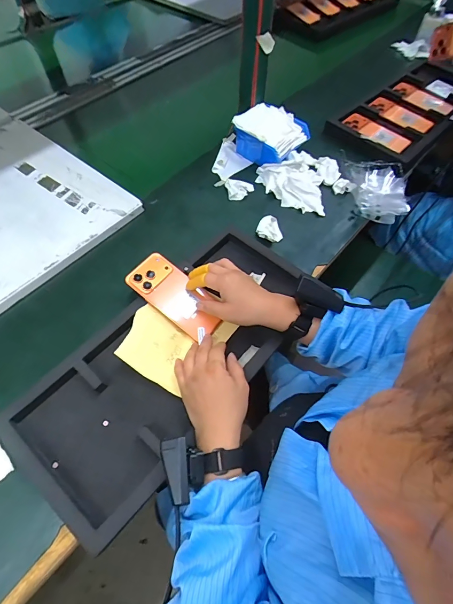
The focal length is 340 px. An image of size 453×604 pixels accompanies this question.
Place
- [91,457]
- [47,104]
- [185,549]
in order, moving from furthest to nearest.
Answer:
[47,104], [91,457], [185,549]

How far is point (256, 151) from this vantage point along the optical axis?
0.69 meters

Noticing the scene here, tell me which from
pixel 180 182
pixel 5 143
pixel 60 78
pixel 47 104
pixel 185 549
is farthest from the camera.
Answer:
pixel 60 78

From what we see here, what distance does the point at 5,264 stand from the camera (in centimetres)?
56.7

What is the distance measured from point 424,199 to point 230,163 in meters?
0.48

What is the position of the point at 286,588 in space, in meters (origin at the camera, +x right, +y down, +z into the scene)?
(0.043, 0.206, 0.242)

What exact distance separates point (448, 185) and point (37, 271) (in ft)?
2.96

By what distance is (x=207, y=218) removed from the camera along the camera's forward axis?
2.177 ft

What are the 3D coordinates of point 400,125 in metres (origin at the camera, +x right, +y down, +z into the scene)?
(0.389, -0.393, 0.751)

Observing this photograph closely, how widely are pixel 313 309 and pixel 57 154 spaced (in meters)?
0.64

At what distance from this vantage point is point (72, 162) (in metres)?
0.70

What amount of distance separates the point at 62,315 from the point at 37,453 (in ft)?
0.70

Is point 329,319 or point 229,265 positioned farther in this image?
point 229,265

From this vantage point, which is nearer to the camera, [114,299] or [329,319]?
[329,319]

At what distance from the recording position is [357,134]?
2.357 ft

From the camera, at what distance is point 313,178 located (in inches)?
26.88

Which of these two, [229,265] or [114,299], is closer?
[229,265]

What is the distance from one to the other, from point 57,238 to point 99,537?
464 millimetres

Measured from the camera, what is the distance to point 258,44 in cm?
59.0

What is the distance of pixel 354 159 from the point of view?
2.300 ft

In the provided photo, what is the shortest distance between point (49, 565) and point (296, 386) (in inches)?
16.90

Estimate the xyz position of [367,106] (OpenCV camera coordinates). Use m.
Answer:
(0.314, -0.435, 0.750)

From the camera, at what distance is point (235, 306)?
0.47 meters
